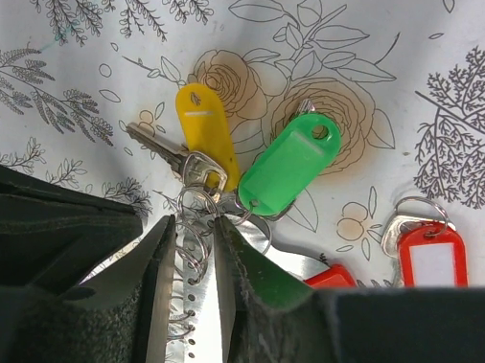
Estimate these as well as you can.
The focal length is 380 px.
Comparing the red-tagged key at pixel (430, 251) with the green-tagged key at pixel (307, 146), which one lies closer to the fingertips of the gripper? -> the green-tagged key
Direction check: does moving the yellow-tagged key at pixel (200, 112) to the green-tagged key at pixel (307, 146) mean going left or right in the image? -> right
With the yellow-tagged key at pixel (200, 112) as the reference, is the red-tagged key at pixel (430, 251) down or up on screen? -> down
